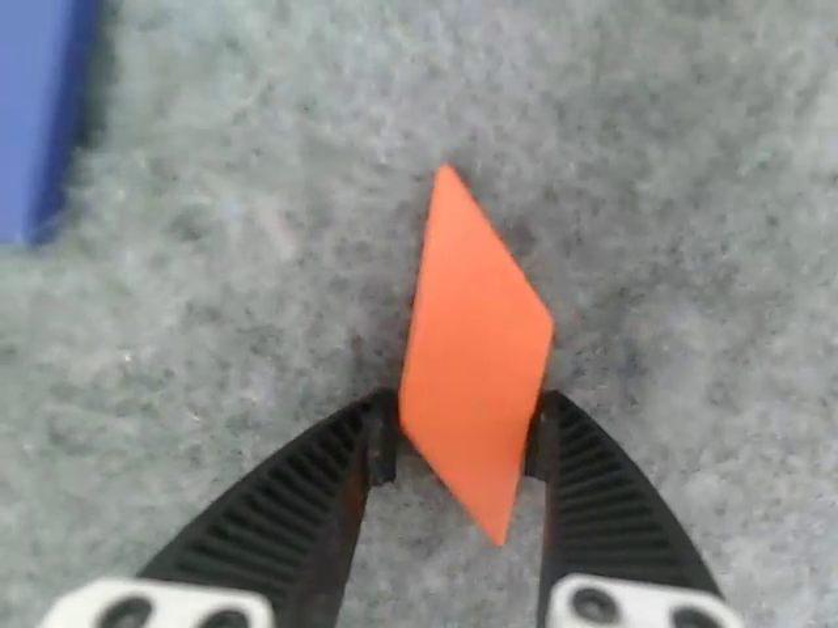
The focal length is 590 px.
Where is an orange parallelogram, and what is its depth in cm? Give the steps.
Position in the image: (473, 327)
Edge pixels: (407, 343), (547, 366)
Size in pixels = sqrt((547 - 407)^2 + (366 - 343)^2) = 142 px
Actual size ≈ 3.0 cm
Distance from the camera = focal length * actual size / size in pixels = 590 * 3.0 / 142 = 12.5 cm
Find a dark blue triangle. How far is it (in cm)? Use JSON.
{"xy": [39, 118], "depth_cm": 9.3}
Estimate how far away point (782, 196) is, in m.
0.124
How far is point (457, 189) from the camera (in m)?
0.110
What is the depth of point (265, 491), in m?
0.097
